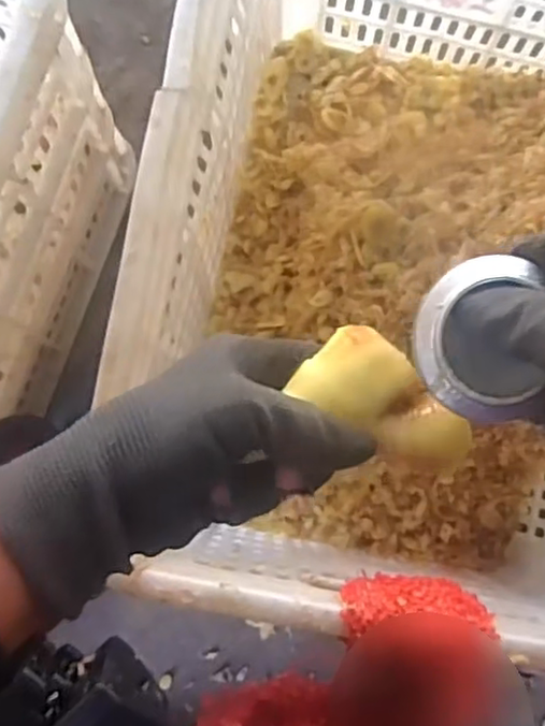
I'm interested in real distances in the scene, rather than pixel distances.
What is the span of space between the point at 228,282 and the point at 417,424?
1.350ft

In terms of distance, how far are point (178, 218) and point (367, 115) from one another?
32.4cm

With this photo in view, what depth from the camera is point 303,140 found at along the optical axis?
2.253 feet

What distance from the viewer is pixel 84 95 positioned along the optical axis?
53.7 centimetres

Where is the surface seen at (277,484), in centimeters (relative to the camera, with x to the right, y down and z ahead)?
(0.3, 4.8, 27.6)

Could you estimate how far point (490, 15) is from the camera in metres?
0.620

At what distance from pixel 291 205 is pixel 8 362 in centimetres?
28.6

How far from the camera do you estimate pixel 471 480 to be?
62.2cm

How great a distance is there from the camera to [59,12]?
1.500 feet

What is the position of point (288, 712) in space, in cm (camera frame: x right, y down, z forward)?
(1.1, 20.1, 40.1)

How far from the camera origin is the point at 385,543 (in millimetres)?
638

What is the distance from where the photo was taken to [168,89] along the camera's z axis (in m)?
0.423

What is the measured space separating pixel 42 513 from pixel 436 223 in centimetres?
42.3

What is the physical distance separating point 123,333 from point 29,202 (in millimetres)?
174

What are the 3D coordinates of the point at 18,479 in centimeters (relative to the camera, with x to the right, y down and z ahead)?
(-8.2, 3.9, 24.2)

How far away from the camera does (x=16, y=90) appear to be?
42.8 centimetres

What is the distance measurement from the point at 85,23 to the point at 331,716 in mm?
676

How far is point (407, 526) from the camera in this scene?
2.096ft
